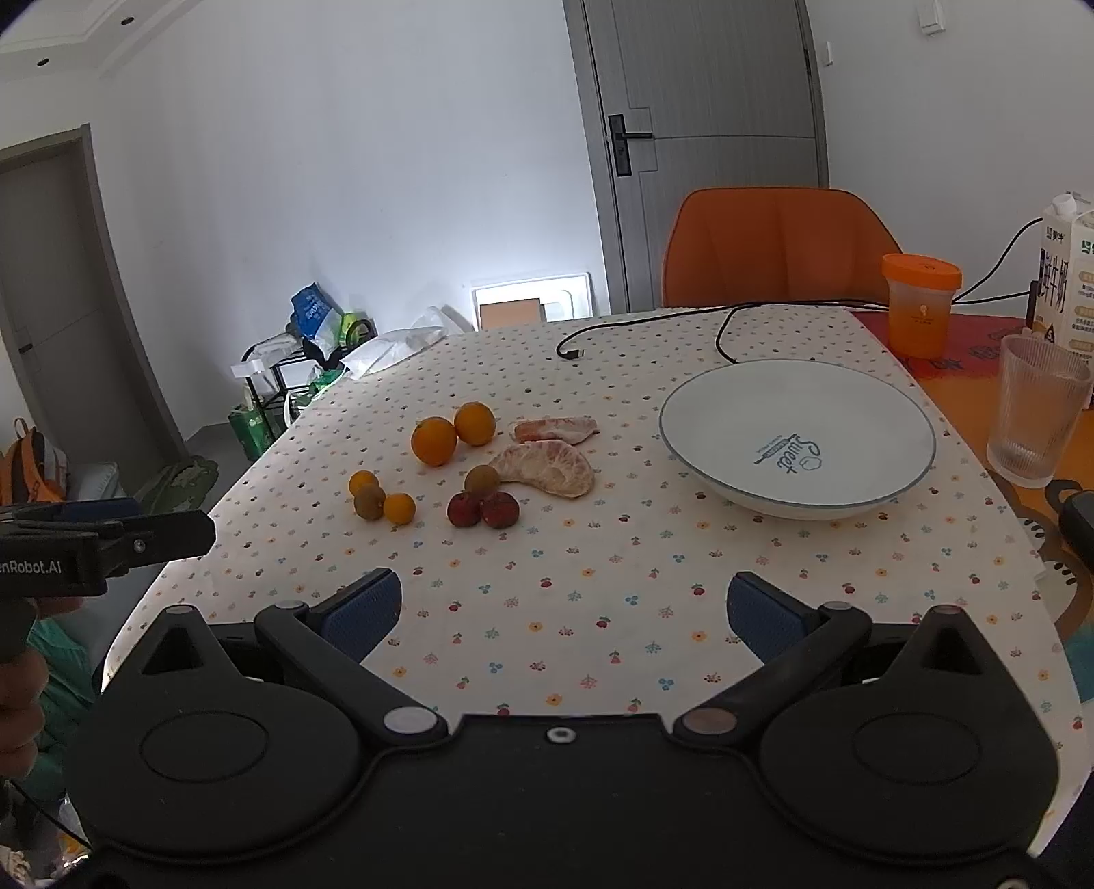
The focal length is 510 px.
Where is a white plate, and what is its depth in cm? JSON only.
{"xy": [792, 440], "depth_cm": 37.0}
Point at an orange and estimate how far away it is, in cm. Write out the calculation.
Position in the image: (435, 436)
Edge pixels: (423, 462), (445, 419)
Span in pixels = sqrt((445 - 423)^2 + (462 - 419)^2) = 48 px
Physical span: about 4.1 cm
Depth = focal length * physical span / span in pixels = 510 * 4.1 / 48 = 43.6 cm
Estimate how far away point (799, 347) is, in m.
0.534
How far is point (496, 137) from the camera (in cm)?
159.5
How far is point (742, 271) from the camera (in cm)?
82.7
